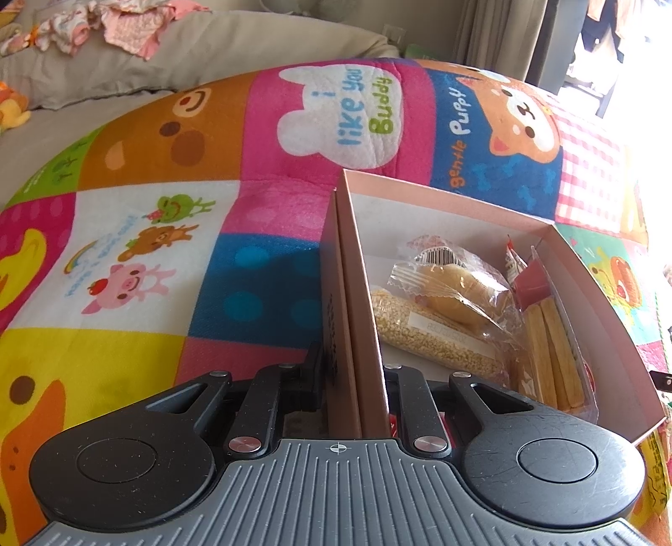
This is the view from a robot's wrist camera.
[request] Would you say the open pink cardboard box @ column 462, row 202 or the spot at pixel column 530, row 43 is farther from the camera?
[reply] The spot at pixel column 530, row 43.
[request] What's the range from the camera to the spot at pixel column 371, row 103?
[reply] 28.8 centimetres.
[request] The spot at pixel column 386, row 105 vs the red sachet @ column 531, row 285, which is nearer the lens?
[reply] The red sachet @ column 531, row 285.
[request] When you look at this photo, can you tell me which of the two, the spot at pixel column 359, row 50 or the spot at pixel column 80, row 287, is positioned farther away from the camera that took it?
[reply] The spot at pixel column 359, row 50.
[request] From the camera, how far is the spot at pixel column 431, row 66?
[reply] 33.1 centimetres.
[request] The spot at pixel column 357, row 408 — depth?
[reply] 9.1 centimetres.
